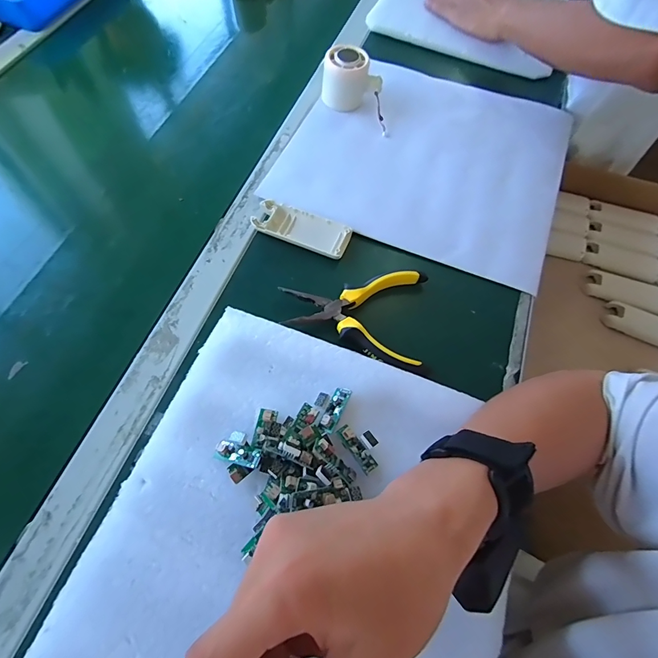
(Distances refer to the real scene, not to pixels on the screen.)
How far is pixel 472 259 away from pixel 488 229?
1.87 inches

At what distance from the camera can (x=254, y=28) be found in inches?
27.68

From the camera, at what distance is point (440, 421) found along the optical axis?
32.1 cm

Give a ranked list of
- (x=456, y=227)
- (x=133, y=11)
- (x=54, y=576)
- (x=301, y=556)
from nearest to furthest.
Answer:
1. (x=301, y=556)
2. (x=54, y=576)
3. (x=456, y=227)
4. (x=133, y=11)

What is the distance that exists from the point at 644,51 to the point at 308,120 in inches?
13.89

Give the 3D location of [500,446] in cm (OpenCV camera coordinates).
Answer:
(9.7, 6.8, 22.6)

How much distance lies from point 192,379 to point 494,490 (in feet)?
0.75

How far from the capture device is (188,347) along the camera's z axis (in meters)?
0.35

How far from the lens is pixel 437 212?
0.46 m

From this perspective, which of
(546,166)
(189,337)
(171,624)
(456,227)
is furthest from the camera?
(546,166)

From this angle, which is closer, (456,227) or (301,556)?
(301,556)

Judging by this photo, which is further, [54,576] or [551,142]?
[551,142]

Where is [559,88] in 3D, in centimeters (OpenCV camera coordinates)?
(32.6, -34.2, 56.9)

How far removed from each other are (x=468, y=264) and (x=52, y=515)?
44.3 cm

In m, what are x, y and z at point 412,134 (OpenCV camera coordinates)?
(0.104, -0.250, 0.500)

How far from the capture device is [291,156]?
0.47m

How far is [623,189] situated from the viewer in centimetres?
62.6

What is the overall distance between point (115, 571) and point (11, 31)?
2.498 feet

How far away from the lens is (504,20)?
55.0 cm

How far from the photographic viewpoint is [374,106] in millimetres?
503

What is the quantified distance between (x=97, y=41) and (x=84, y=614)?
1463 mm

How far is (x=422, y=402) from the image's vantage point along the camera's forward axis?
32.5 cm

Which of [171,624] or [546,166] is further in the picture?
[546,166]
